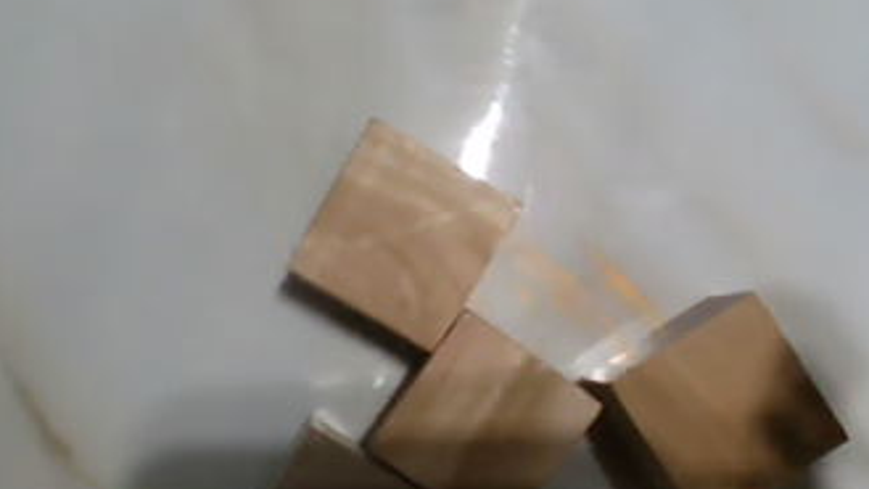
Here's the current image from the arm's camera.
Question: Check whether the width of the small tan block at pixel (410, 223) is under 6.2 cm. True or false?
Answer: True

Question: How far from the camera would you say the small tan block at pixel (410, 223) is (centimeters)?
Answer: 20 cm

